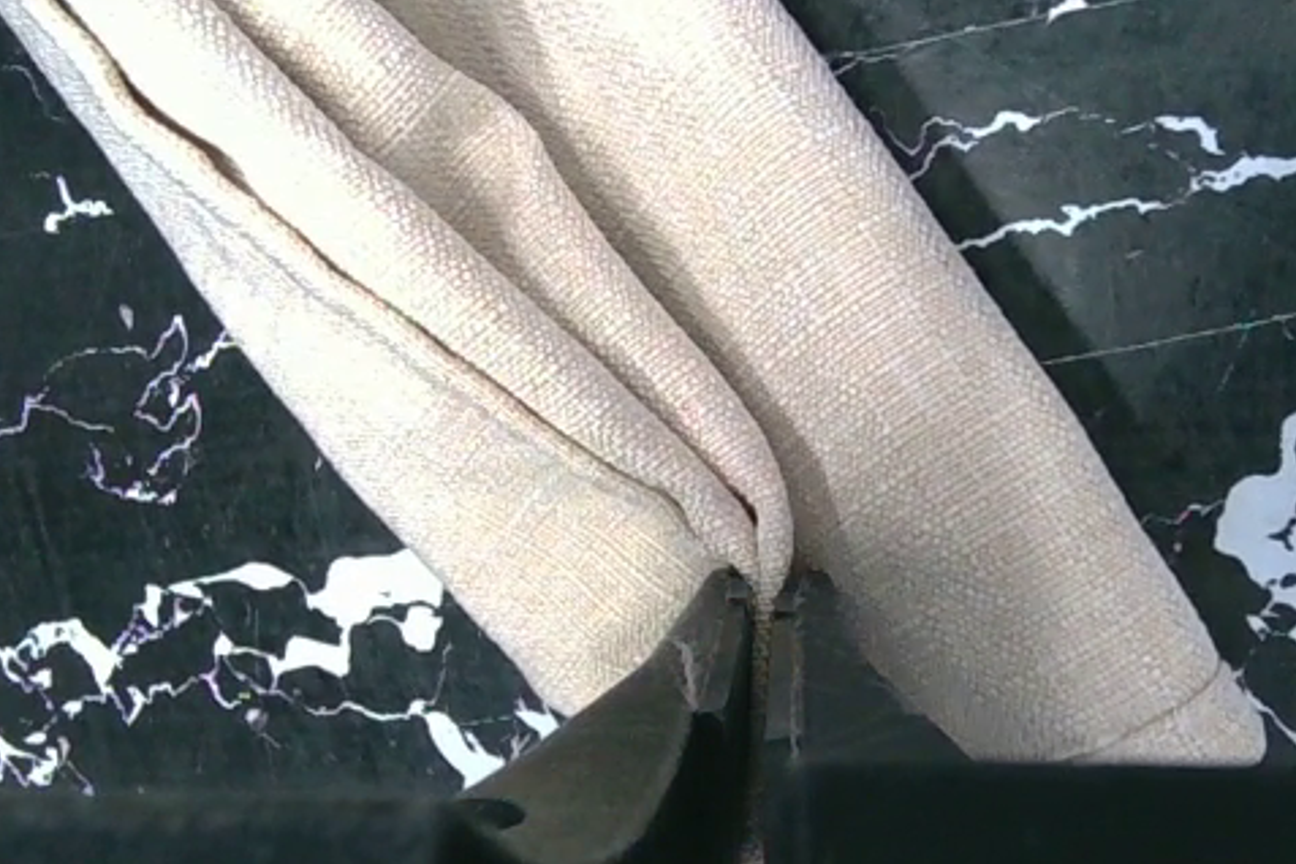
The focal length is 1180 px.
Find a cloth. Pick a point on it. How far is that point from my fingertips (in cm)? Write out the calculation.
Where the fingertips would meet: at (763, 597), depth ~ 14.9 cm
Cloth: at (419, 50), depth ~ 14.5 cm
Forward = object depth - fingertip depth = 14.5 - 14.9 = -0.4 cm
Right of the fingertips ~ -4.2 cm
Down from the fingertips ~ -6.8 cm
Total distance = sqrt(forward**2 + right**2 + down**2) = sqrt((-0.4)**2 + (-4.2)**2 + (-6.8)**2) = 8.0 cm
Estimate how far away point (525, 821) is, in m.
0.039
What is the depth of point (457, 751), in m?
0.190
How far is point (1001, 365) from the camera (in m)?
0.136
